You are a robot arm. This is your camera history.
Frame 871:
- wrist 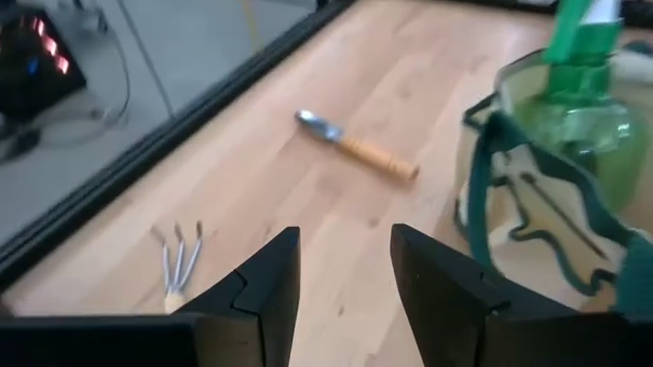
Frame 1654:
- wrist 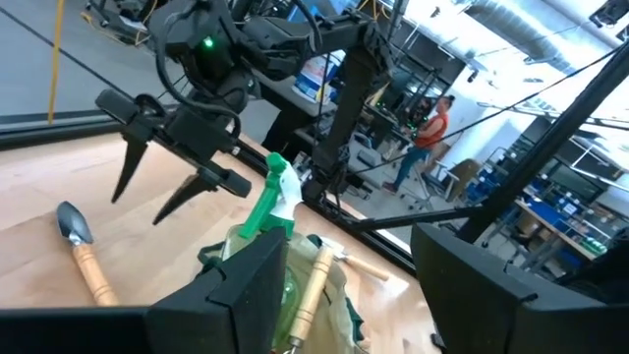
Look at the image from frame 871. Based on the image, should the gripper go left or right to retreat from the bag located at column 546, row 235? left
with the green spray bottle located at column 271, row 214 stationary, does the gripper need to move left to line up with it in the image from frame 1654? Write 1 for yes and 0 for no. 1
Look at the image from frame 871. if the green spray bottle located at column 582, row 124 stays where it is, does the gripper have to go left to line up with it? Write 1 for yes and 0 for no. 0
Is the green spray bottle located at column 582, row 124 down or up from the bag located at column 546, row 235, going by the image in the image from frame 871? up
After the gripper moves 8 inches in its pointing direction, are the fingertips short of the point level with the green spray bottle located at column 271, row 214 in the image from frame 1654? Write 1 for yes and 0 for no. 0
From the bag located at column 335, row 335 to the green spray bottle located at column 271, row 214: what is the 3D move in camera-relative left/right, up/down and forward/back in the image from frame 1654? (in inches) 2.3 to the left, 4.3 up, 0.1 forward
